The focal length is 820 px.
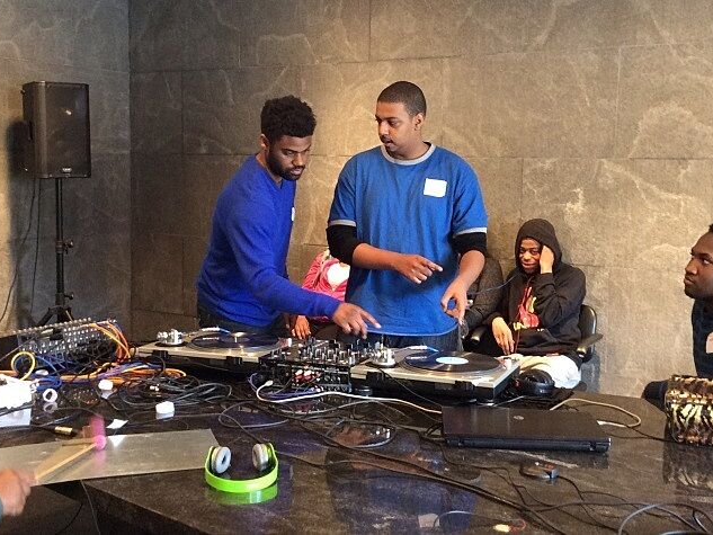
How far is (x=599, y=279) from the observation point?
4153 mm

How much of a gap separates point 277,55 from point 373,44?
2.24ft

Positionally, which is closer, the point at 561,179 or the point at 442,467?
the point at 442,467

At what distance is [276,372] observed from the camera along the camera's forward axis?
2125mm

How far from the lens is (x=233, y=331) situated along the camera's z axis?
2617mm

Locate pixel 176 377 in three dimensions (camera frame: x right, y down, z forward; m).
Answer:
(-0.48, 0.30, 2.20)

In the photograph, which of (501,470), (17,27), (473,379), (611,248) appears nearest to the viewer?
(501,470)

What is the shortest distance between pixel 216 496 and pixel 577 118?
10.5ft

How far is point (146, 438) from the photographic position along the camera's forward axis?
1.76 meters

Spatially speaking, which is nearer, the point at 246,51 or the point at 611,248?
the point at 611,248

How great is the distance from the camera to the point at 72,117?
4828 millimetres

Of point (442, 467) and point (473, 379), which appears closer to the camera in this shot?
point (442, 467)

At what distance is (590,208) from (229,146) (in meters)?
2.34

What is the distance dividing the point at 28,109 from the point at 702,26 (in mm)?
3643

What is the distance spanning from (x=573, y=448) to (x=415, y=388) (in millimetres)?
441

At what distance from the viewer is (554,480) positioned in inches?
60.3

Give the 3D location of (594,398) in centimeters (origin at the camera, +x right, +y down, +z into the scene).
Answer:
(61, 33, 209)

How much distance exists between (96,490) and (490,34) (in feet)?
11.3

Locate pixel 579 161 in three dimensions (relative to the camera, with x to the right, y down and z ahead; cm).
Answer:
(113, -54, 415)

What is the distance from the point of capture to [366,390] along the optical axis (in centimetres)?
204

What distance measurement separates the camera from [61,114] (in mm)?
4777

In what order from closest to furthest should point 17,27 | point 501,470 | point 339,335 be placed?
point 501,470 → point 339,335 → point 17,27

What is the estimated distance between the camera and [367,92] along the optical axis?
15.5 feet
